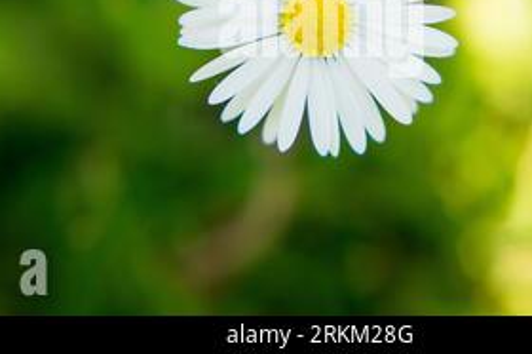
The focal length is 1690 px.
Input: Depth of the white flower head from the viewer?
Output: 14.5 centimetres
